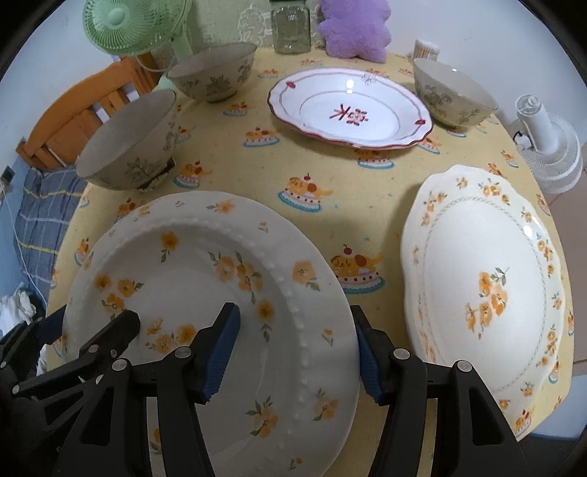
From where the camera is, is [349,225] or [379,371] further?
[349,225]

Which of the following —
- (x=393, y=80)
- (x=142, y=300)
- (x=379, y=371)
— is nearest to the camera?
(x=379, y=371)

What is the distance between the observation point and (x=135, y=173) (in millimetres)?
154

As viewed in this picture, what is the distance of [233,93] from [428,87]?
0.823 feet

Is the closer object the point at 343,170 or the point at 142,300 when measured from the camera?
the point at 142,300

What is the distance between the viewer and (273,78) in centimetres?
27.4

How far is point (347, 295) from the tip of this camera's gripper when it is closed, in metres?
0.043

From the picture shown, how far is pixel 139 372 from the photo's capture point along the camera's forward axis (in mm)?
63

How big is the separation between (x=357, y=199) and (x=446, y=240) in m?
0.081

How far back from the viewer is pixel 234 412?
98mm

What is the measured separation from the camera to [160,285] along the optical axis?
5.26 inches

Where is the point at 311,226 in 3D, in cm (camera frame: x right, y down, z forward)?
(1.5, -1.9, 17.1)

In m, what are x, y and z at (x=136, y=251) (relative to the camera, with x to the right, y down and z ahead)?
(-0.107, 0.000, 0.130)

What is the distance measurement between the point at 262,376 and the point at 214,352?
41 millimetres

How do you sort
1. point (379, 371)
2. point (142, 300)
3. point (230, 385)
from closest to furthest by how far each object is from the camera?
1. point (379, 371)
2. point (230, 385)
3. point (142, 300)

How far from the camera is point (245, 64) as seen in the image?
7.94 inches

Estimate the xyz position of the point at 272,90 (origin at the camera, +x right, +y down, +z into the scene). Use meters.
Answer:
(-0.022, -0.178, 0.203)

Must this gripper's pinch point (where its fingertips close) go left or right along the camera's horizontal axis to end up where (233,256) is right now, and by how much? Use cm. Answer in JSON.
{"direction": "left", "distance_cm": 3.4}

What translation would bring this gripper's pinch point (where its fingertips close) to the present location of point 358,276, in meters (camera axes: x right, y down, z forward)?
(0.046, -0.019, 0.025)

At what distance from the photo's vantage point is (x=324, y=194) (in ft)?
0.597

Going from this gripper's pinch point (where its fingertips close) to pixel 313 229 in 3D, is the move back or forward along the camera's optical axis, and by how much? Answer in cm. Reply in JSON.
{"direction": "forward", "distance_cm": 4.1}

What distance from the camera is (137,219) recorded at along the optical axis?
132 millimetres

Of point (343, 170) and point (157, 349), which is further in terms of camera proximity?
point (343, 170)

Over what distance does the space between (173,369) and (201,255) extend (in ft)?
0.266

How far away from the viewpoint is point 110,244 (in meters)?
0.125

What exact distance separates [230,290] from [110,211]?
19.9 cm

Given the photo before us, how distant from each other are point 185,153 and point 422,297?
263 millimetres
